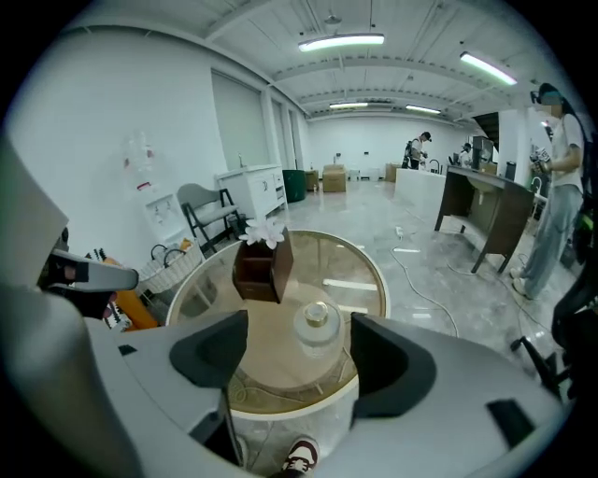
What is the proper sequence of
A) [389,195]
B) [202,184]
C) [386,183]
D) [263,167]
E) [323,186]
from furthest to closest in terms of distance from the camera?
[386,183] > [323,186] > [389,195] > [263,167] > [202,184]

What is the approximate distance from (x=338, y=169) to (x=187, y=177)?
3.24 metres

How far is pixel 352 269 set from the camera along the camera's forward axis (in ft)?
1.35

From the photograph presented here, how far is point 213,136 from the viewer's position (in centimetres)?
135.8

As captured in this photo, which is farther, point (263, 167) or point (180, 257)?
point (263, 167)

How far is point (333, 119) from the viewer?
13.608 ft

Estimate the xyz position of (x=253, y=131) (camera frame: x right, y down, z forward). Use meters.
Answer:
(-0.885, -2.124, 2.237)

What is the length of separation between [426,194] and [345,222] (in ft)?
5.28

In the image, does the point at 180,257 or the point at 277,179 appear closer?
the point at 180,257

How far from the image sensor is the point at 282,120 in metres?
3.10

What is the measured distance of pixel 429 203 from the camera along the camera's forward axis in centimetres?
186.1

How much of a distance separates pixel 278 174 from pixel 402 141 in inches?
198.49

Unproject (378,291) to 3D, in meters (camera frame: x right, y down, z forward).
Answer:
(0.188, 0.119, 0.304)

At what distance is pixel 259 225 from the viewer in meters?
0.34

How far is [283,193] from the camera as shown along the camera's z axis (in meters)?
2.33

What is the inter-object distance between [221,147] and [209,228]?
107.0 centimetres

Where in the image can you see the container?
(317, 327)

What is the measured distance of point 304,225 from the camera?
70.90 inches
